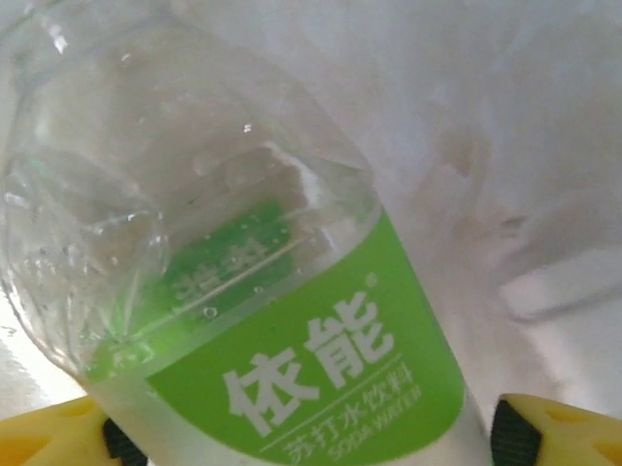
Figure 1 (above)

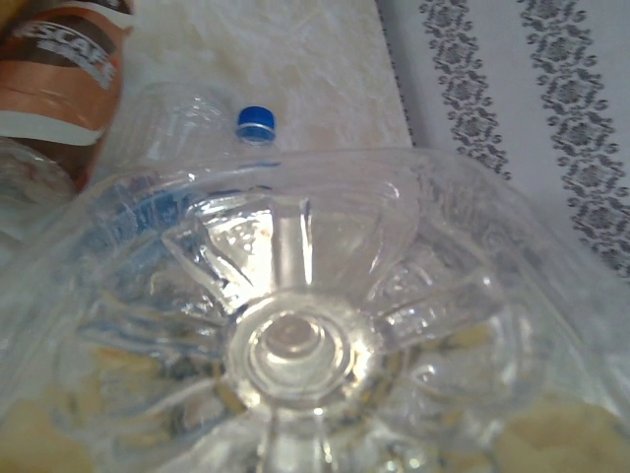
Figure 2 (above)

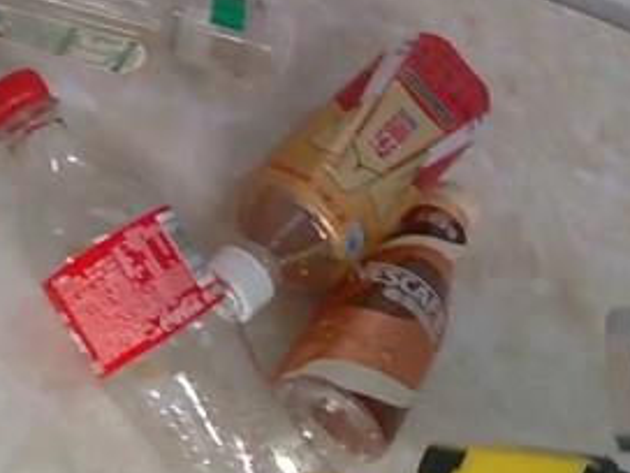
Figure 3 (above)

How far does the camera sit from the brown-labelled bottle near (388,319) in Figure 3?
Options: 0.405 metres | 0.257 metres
0.405 metres
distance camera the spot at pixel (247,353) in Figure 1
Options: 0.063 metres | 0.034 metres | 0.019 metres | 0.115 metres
0.063 metres
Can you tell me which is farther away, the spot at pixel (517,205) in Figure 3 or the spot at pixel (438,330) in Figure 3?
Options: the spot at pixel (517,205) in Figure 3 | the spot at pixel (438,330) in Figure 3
the spot at pixel (517,205) in Figure 3
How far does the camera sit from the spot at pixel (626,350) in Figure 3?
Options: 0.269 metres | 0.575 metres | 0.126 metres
0.269 metres
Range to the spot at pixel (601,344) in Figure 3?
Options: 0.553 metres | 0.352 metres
0.553 metres
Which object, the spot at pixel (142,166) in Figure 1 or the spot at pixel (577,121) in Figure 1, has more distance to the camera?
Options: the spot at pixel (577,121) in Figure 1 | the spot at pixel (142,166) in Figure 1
the spot at pixel (577,121) in Figure 1
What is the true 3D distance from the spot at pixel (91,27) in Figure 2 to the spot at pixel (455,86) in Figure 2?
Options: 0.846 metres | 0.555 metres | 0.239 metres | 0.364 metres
0.555 metres
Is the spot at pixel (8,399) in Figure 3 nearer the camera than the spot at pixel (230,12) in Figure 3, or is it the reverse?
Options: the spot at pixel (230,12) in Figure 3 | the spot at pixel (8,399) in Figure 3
the spot at pixel (8,399) in Figure 3
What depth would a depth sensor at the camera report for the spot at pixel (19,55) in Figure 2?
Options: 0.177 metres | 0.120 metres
0.177 metres
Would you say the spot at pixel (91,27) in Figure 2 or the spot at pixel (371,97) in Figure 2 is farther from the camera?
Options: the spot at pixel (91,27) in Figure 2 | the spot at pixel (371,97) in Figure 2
the spot at pixel (371,97) in Figure 2
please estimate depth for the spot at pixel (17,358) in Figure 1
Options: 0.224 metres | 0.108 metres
0.108 metres
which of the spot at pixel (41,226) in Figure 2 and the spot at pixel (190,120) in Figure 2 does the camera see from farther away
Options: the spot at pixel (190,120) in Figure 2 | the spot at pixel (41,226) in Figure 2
the spot at pixel (190,120) in Figure 2
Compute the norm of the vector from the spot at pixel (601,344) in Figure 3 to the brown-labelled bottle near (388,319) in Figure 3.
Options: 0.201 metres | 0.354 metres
0.201 metres
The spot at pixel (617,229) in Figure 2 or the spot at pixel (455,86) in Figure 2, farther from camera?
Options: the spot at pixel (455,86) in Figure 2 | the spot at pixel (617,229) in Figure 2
the spot at pixel (455,86) in Figure 2
